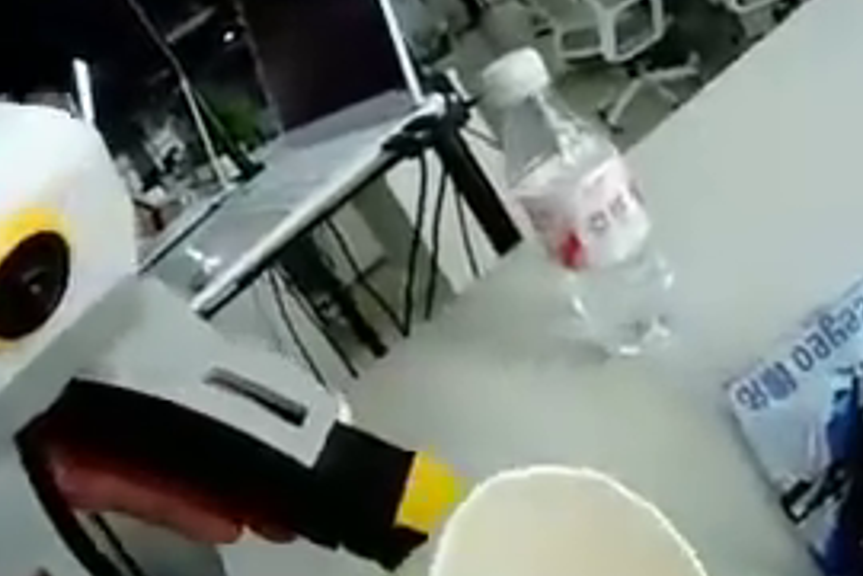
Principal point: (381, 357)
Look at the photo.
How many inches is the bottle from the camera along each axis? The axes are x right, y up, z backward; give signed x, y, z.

(3.0, 3.1, -12.5)

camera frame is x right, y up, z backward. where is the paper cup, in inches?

(1.1, -1.6, -4.6)

